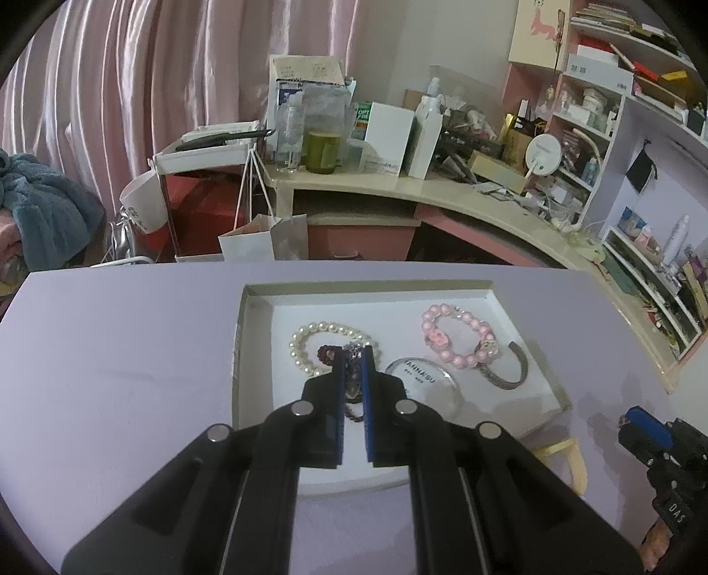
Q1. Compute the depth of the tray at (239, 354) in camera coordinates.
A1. 20.0 centimeters

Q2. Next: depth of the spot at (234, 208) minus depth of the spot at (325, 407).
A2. 46.6 centimeters

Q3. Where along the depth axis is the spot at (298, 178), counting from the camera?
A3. 55.3 centimeters

